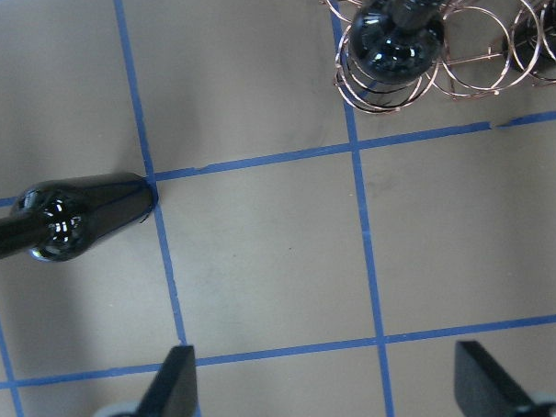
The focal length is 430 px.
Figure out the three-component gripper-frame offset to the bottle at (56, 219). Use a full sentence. Relative to the gripper's fingertips, the bottle at (56, 219) is positioned 20.2 centimeters to the left, 1.8 centimeters up and 18.9 centimeters forward.
